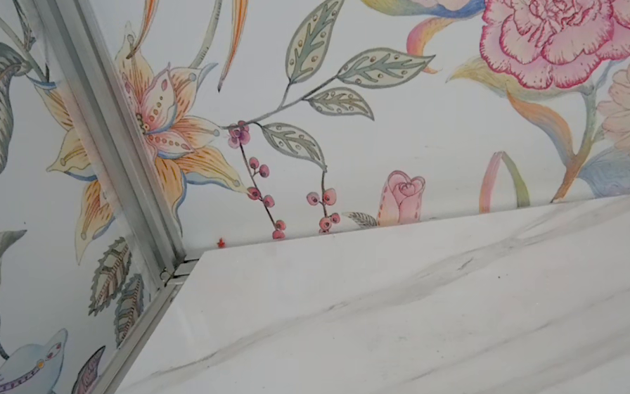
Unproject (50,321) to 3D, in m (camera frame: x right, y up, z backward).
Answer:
(-0.220, -0.099, -0.397)

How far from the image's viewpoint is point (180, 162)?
1.736 feet

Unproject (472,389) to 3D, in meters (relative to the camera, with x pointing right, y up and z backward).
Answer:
(0.094, -0.106, -0.262)

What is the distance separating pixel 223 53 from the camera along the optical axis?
1.593ft

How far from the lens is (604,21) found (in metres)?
0.425

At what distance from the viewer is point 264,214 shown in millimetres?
534

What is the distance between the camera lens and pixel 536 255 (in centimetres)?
36.8

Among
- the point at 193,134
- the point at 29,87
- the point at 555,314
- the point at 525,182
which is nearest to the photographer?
the point at 555,314

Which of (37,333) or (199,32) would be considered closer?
(37,333)

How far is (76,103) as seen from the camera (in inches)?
18.92

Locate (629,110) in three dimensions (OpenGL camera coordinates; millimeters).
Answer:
(293, 73, -442)

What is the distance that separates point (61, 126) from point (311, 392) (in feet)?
1.086

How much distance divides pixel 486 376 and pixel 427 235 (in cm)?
17.7

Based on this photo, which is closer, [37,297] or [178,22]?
[37,297]

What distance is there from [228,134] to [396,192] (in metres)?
0.184

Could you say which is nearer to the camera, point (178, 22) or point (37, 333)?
point (37, 333)

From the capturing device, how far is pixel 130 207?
0.520 metres

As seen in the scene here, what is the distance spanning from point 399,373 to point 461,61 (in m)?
0.287

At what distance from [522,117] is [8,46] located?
44.9cm

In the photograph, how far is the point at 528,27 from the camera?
17.18 inches

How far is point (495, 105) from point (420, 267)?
173mm

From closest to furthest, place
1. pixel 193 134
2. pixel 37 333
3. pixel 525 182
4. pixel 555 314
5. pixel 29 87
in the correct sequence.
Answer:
pixel 555 314 → pixel 37 333 → pixel 29 87 → pixel 525 182 → pixel 193 134

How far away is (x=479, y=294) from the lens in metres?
0.340
